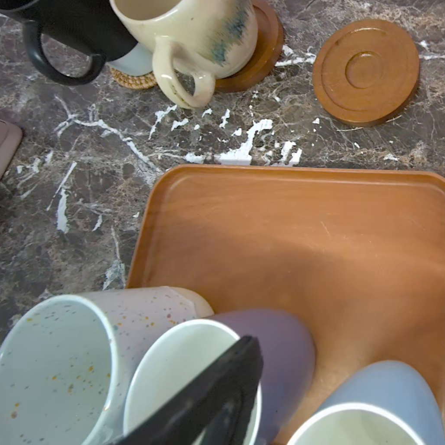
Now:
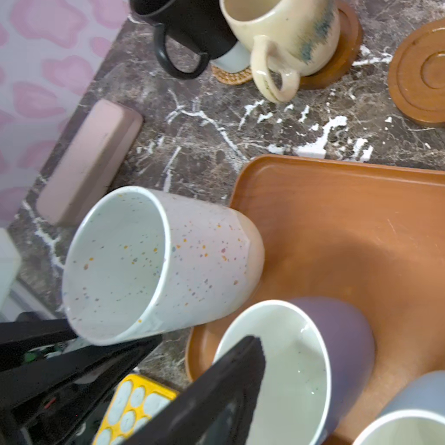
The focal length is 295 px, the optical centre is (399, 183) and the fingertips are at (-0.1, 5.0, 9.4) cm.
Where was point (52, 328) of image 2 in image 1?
out of view
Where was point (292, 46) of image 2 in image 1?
[201, 47]
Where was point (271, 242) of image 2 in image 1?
[196, 258]
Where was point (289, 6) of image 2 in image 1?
[193, 4]
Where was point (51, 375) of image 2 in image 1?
out of view
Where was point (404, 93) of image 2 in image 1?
[329, 93]
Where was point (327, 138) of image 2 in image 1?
[252, 143]
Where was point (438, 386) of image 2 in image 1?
[372, 377]
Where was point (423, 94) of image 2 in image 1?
[349, 94]
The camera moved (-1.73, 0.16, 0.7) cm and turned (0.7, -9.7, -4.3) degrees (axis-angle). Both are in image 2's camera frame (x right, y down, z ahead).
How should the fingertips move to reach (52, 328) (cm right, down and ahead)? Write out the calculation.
Same point in image 1: out of view, so can't triangulate
Estimated depth ≈ 18.1 cm
Right of the camera ≈ -21.5 cm
Down from the camera ≈ 8.4 cm
Offset = (right, down, depth) - fingertips = (-21.5, 8.4, 18.1) - (-0.1, 5.0, 9.4) = (-21.4, 3.4, 8.7) cm
Between the fingers? no
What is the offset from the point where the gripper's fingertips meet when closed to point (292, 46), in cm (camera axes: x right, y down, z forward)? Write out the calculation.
Same point in image 1: (201, 47)
Lens distortion: small
Without the rotation = (201, 47) rotated by (-0.7, 9.7, 4.3) degrees = (277, 52)
Parallax in x = 277 - 292 = -15 px
Pixels from centre = 277 - 399 = -122 px
Depth = (focal length * move right - pixels from centre * move ahead) / parallax = (295 * (-1.73) - (-122) * 0.7) / (-15) = (-510.35 - (-85.4)) / (-15) = -424.95 / (-15) = 28.3 cm
Right of the camera ≈ -10.4 cm
Down from the camera ≈ -12.4 cm
Offset = (right, down, depth) - fingertips = (-10.4, -12.4, 28.3) - (-0.1, 5.0, 9.4) = (-10.3, -17.4, 18.9) cm
Between the fingers? no
